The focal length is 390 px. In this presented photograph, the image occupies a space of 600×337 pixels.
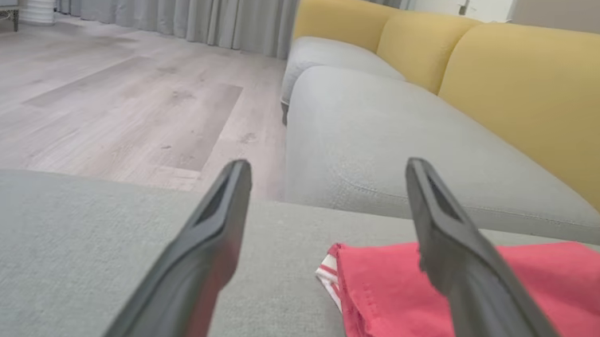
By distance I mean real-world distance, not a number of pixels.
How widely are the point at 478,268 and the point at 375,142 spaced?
0.67 metres

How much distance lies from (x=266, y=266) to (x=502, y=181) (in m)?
0.54

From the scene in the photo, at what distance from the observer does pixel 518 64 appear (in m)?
1.11

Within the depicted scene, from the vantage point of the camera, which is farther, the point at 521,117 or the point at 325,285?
the point at 521,117

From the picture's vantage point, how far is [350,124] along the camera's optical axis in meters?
0.83

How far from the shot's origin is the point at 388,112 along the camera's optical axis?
93.8 centimetres

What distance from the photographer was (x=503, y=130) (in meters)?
1.12

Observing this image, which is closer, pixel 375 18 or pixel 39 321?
pixel 39 321

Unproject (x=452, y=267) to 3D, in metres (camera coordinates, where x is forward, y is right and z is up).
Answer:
(0.081, 0.032, -0.021)

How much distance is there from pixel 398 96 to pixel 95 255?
3.377 feet

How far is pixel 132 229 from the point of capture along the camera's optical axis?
337 millimetres

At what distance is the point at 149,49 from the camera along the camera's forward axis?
9.109 feet

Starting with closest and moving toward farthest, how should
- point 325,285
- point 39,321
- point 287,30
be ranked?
1. point 39,321
2. point 325,285
3. point 287,30

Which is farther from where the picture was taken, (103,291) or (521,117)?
(521,117)

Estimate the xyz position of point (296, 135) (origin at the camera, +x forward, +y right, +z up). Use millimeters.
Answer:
(1038, -11, 91)

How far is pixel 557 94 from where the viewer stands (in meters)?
0.93

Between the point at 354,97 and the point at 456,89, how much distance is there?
648 millimetres

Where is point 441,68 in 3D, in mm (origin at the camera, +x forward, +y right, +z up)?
(1652, 619, 439)

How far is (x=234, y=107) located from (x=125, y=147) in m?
0.72

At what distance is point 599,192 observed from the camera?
0.76 metres

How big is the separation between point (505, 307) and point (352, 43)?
282.7cm

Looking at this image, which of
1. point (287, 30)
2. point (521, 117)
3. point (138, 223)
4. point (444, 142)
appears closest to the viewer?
point (138, 223)

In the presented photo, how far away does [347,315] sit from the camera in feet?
0.86
